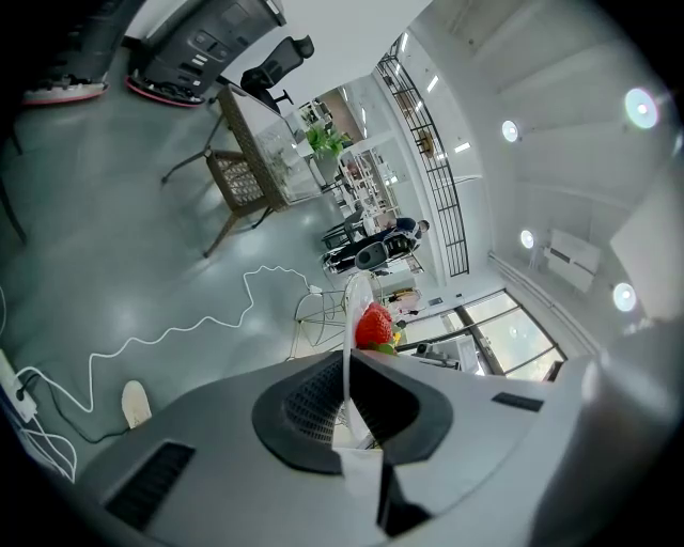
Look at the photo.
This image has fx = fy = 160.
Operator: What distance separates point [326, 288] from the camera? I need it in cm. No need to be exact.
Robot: About 217cm.
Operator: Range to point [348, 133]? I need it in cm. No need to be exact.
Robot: Roughly 414cm from the viewpoint.
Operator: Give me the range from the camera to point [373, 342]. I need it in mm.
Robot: 129mm, roughly.
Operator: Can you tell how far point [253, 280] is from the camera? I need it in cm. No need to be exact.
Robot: I'd say 110cm.
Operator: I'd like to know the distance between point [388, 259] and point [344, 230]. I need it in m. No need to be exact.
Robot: 0.88m or so.
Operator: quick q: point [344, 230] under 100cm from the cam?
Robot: No
